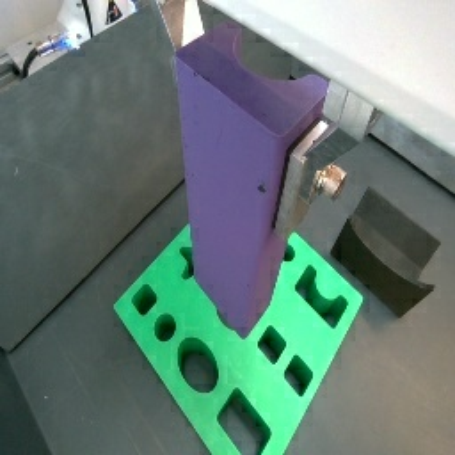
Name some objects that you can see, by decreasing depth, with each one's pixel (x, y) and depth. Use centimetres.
1. black curved block: [379, 244], 44.0 cm
2. green shape sorting board: [271, 375], 31.4 cm

